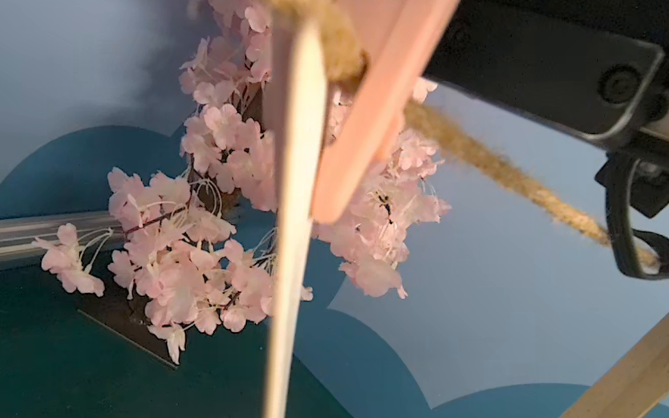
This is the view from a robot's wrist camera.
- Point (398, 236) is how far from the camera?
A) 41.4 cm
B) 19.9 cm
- A
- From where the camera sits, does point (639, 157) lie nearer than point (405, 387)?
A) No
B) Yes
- B
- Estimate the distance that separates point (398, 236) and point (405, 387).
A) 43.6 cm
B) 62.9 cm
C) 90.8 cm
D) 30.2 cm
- A
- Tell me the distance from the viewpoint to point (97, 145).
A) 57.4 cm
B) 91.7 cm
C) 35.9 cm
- A
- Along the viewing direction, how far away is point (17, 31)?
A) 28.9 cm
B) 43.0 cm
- B
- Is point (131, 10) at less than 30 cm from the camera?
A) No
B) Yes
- A
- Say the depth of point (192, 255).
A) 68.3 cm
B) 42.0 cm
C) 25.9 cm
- B
